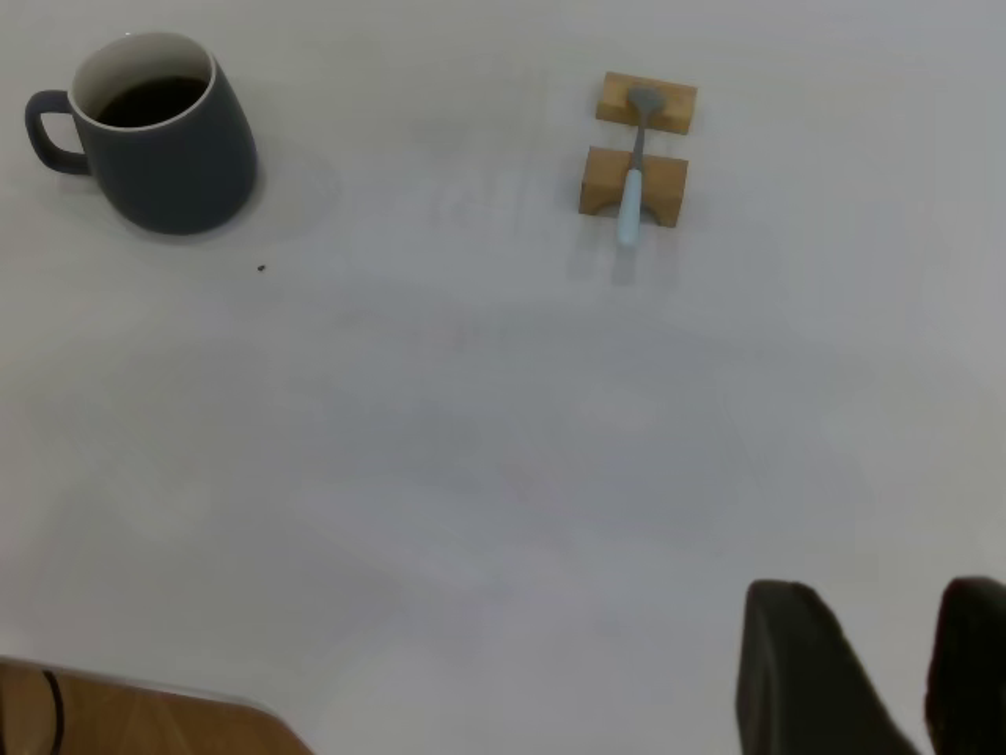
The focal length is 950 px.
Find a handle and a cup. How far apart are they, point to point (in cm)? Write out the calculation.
Handle: pixel (634, 181), depth ≈ 55.4 cm
Cup: pixel (176, 173), depth ≈ 54.1 cm
Difference across the image ≈ 25.9 cm
Depth difference = 55.4 - 54.1 = 1.3 cm
Total distance = √(difference across the image² + depth difference²) = √(25.9² + 1.3²) = 25.9 cm
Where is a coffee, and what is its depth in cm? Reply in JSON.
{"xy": [151, 103], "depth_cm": 57.4}
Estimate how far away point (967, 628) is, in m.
0.119
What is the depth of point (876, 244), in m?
0.580
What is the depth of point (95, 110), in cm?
54.6
